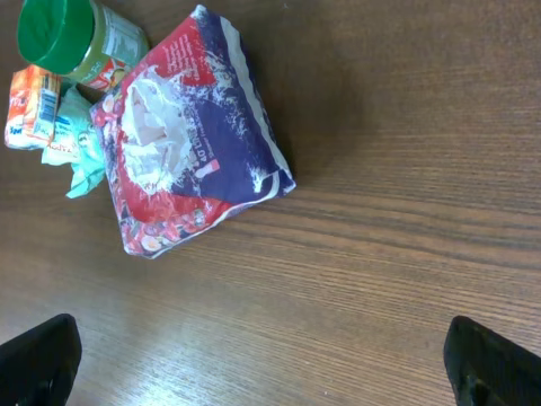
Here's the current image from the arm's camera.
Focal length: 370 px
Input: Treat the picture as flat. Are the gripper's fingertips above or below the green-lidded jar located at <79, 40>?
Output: below
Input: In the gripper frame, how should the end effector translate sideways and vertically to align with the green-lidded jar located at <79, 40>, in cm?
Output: 13.5cm to the left; 6.9cm up
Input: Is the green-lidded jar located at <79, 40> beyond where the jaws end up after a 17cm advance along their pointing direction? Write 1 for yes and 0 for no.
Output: 1
